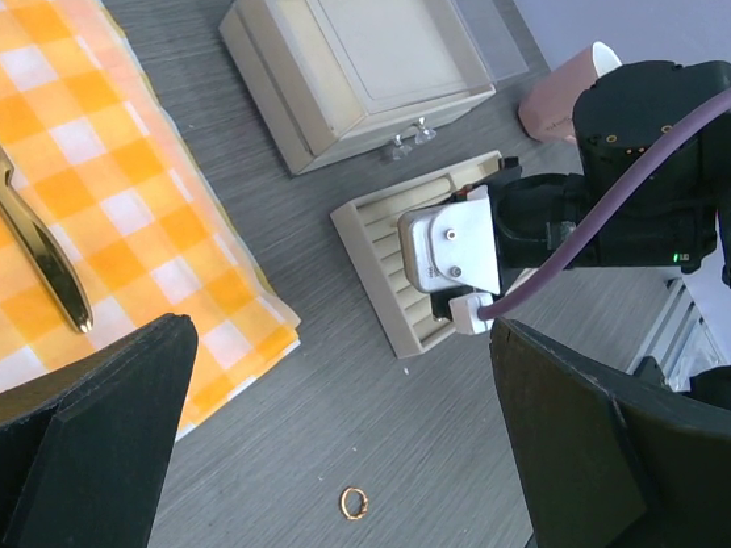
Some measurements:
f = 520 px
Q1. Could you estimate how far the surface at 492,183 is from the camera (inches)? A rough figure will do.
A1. 12 in

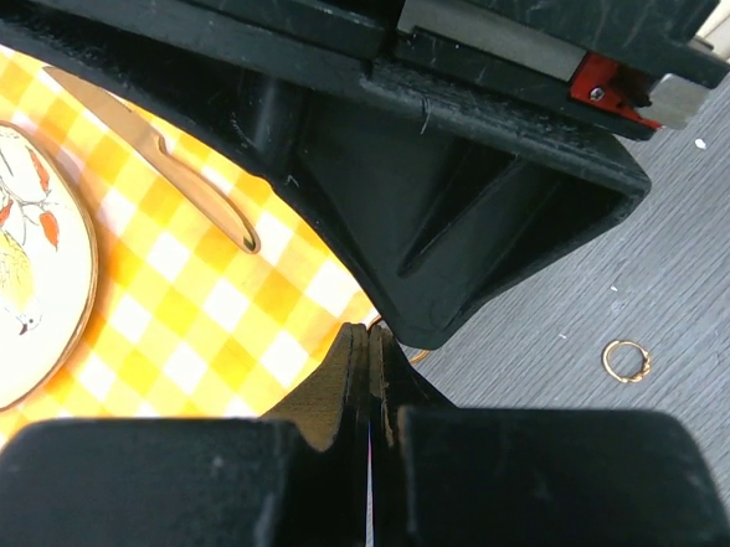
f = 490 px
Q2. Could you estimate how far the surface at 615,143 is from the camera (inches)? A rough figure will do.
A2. 3 in

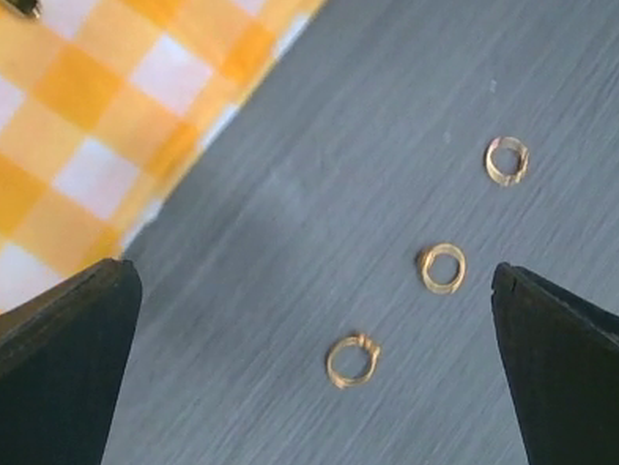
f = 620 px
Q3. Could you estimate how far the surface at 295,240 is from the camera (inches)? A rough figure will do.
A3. 11 in

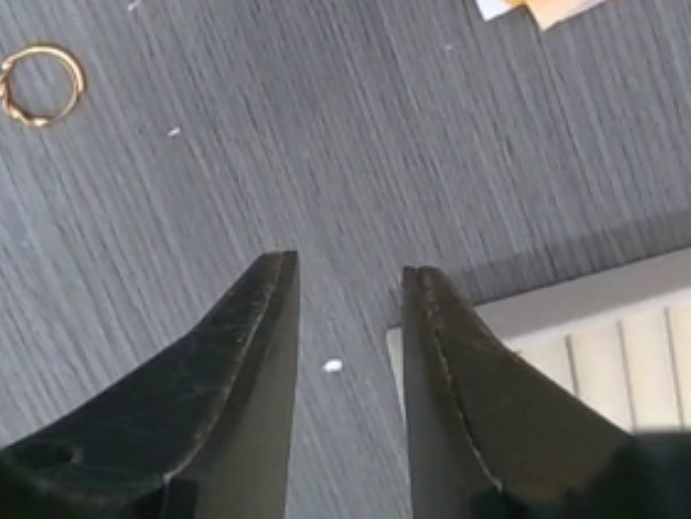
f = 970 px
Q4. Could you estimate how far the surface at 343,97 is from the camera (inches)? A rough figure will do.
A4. 10 in

